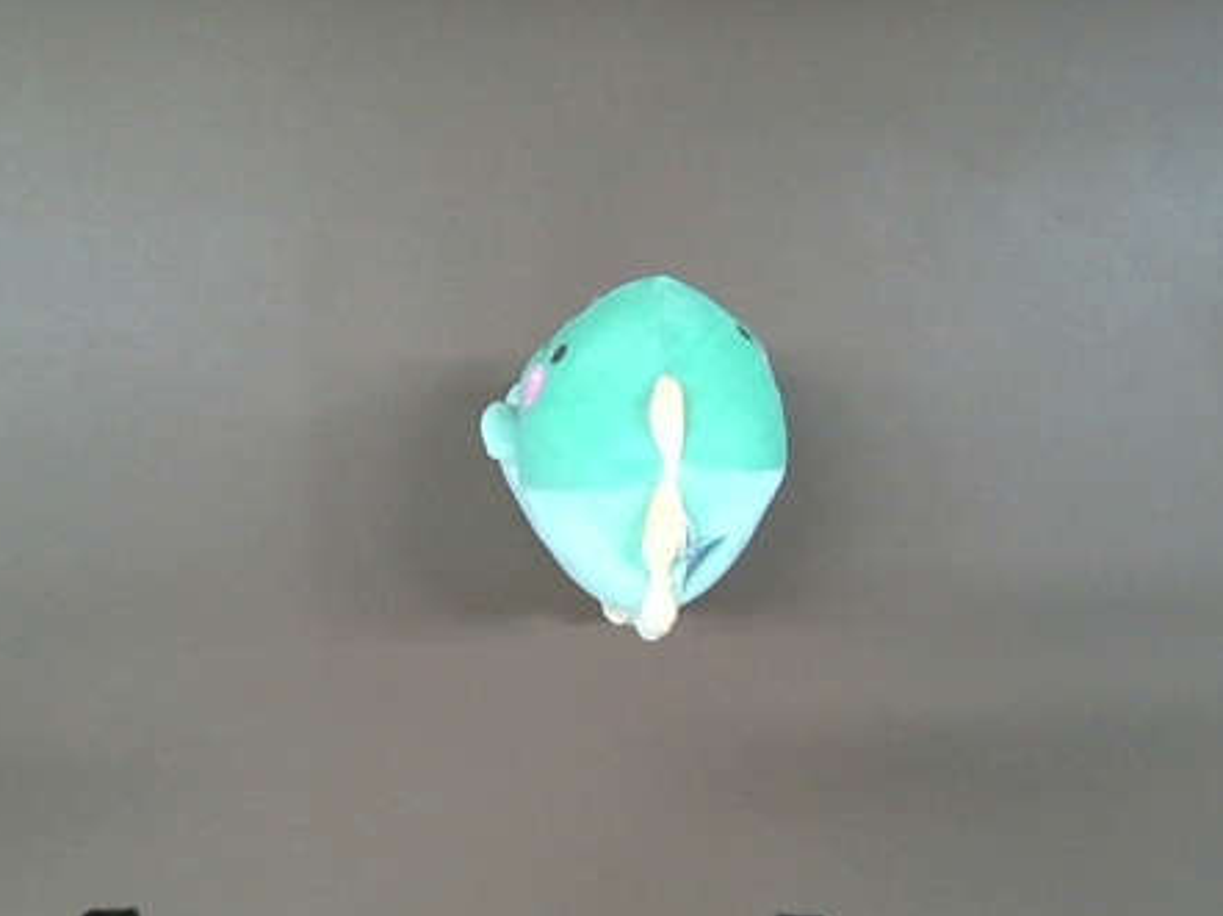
Is the width of the green dinosaur plush above 0.06 m? Answer yes or no.
Answer: yes
distance camera the green dinosaur plush
A rough figure will do.
Answer: 0.38 m
